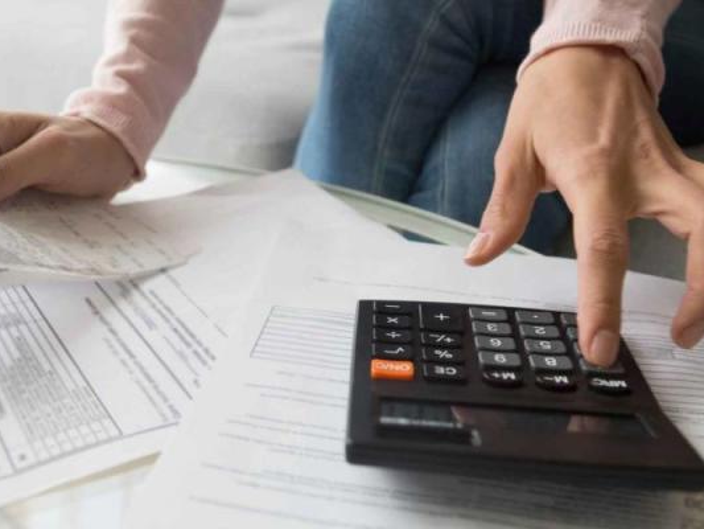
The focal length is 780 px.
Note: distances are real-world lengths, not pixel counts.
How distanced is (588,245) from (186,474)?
0.19 m

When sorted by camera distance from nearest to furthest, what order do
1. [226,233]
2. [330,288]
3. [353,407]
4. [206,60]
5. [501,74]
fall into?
[353,407] < [330,288] < [226,233] < [501,74] < [206,60]

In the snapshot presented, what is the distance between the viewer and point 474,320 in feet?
1.16

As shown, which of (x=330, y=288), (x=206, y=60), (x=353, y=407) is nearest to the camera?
(x=353, y=407)

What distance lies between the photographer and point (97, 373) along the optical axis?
0.33 metres

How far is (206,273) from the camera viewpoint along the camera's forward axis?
432mm

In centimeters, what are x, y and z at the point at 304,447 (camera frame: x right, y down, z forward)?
(-2, 7, 29)

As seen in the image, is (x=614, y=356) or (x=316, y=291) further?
(x=316, y=291)

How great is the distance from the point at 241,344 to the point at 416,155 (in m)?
0.39

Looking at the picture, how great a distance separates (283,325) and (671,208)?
183mm

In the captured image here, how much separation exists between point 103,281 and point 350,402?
0.19 metres

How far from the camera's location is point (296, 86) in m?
0.89

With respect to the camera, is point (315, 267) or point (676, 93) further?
point (676, 93)

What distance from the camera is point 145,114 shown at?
557 millimetres

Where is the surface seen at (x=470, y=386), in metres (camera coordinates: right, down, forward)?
(0.05, 0.05, 0.31)

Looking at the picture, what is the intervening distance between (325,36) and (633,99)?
1.13ft

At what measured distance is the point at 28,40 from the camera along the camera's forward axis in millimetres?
1053

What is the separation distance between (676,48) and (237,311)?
1.66 ft

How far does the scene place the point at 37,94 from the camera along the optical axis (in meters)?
1.04

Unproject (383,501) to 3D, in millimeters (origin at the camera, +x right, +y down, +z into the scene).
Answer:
(11, 81, 267)

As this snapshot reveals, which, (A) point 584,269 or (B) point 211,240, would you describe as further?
(B) point 211,240

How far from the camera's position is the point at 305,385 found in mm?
326

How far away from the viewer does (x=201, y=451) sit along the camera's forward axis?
29cm
